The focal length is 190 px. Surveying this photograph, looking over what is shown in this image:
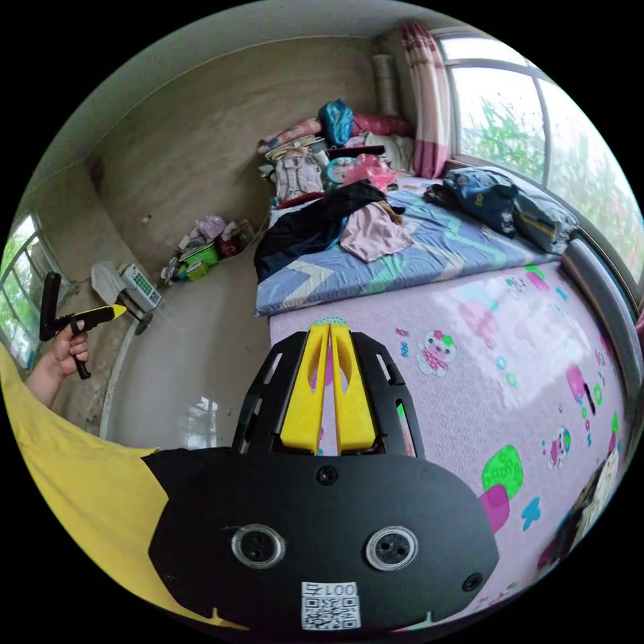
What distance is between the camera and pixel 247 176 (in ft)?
5.377

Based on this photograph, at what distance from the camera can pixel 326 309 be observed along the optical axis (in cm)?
70.2

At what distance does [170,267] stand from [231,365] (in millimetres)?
1921

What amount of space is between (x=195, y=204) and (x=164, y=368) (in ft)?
6.361

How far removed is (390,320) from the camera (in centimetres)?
63.6

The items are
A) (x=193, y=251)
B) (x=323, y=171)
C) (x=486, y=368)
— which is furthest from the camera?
(x=193, y=251)

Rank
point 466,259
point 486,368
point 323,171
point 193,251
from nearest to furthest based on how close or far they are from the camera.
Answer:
point 486,368 < point 466,259 < point 323,171 < point 193,251

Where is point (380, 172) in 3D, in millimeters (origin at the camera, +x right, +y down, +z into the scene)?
(404, -1143, 1076)

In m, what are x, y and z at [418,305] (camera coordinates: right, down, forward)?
(0.348, -0.088, 0.656)

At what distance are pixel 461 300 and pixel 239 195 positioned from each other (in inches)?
95.28

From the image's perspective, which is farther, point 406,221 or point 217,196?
point 217,196

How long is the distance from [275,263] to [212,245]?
1918mm

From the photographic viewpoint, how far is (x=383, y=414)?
0.219 ft

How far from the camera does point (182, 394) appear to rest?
1.324m

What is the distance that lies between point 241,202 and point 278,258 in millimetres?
1769

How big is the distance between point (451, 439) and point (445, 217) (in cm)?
119.7

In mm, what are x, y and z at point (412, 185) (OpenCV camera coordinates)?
(813, -1324, 1343)

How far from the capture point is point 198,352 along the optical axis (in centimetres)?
156.1

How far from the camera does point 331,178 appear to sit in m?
1.307

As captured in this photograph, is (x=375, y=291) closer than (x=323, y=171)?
Yes

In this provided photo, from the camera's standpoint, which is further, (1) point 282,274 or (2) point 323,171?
(2) point 323,171

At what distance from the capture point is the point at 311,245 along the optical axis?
2.682 feet

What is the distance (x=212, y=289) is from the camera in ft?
6.818
